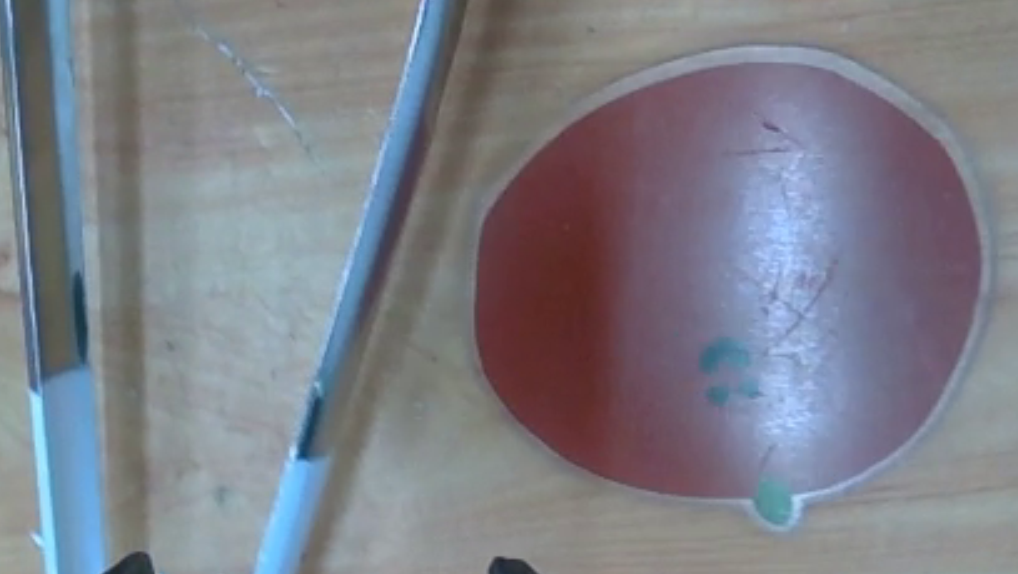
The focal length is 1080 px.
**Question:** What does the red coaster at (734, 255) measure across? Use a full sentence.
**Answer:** The real-world width of the red coaster at (734, 255) is close to 8.6 centimetres.

